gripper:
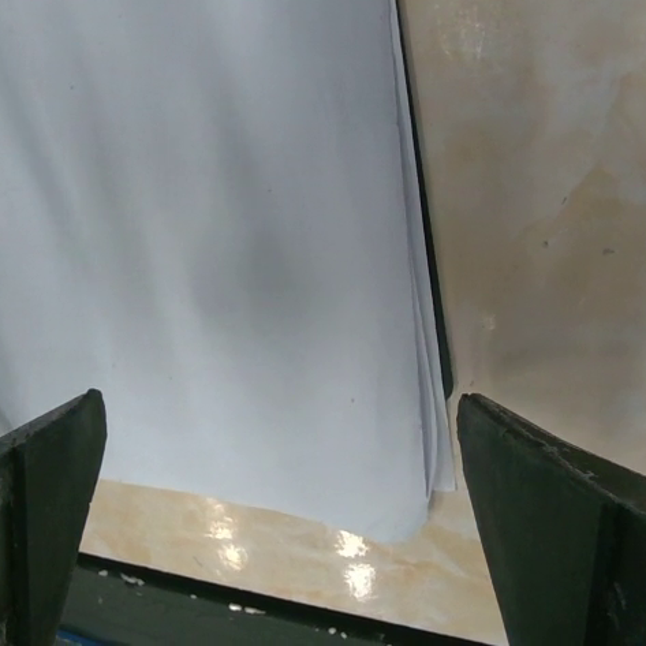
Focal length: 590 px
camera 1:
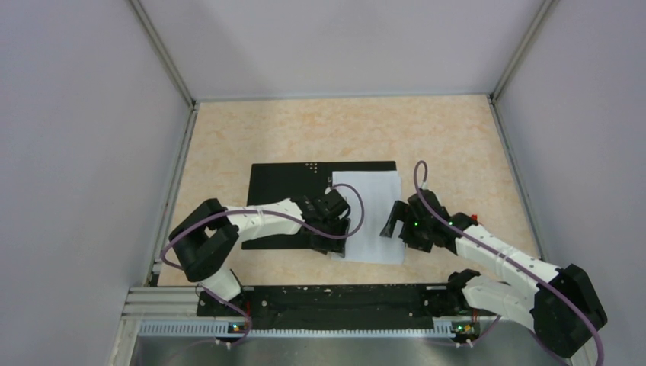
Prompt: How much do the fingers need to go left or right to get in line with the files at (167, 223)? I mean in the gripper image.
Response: Left by 3.3 centimeters

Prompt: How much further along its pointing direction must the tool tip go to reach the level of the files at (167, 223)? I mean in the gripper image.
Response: 5.2 centimeters

